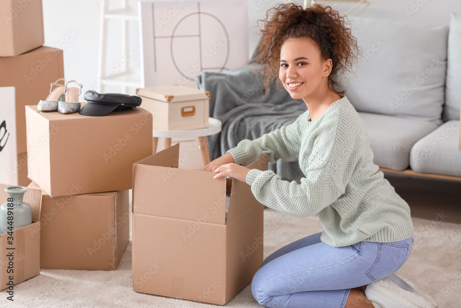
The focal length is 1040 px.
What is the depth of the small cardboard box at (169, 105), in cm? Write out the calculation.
Opposite edges: (140, 106), (209, 105)
True size ≈ 33.5 cm
Size in pixels = sqrt((209 - 140)^2 + (106 - 105)^2) = 69 px
Distance from the camera = focal length * true size / size in pixels = 1040 * 33.5 / 69 = 504.9 cm
